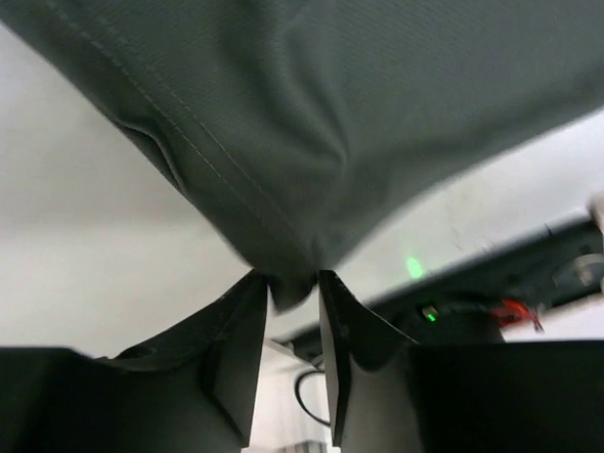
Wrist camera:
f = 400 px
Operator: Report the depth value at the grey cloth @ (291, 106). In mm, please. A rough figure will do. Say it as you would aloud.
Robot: One hundred twenty-eight millimetres
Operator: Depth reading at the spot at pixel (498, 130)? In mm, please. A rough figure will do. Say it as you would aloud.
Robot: One hundred forty-six millimetres
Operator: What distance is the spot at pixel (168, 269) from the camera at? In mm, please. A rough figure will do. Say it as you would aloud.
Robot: One hundred ninety-nine millimetres
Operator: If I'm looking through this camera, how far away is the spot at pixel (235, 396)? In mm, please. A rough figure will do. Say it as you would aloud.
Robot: Ninety millimetres
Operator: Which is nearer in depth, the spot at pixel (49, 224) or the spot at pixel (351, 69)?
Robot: The spot at pixel (351, 69)
